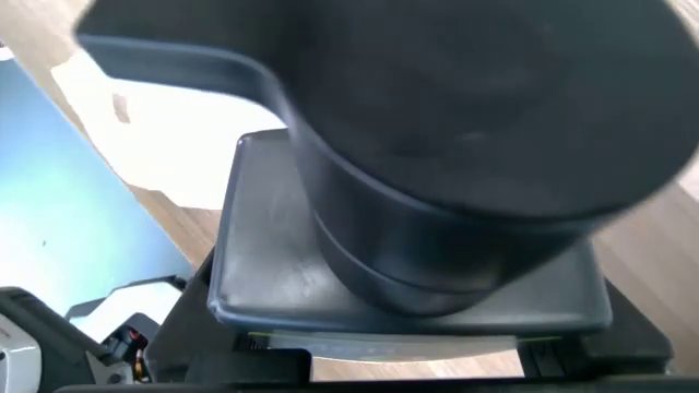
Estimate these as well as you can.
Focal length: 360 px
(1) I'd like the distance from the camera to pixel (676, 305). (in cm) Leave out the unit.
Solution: 38.9
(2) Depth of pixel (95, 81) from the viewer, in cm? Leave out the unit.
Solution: 33.2
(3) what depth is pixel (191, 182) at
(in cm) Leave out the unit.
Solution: 32.8
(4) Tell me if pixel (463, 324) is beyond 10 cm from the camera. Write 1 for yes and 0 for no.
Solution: 0
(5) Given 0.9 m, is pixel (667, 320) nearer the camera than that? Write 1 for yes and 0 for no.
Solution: 1
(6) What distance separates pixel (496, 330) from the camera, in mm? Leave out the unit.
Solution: 65
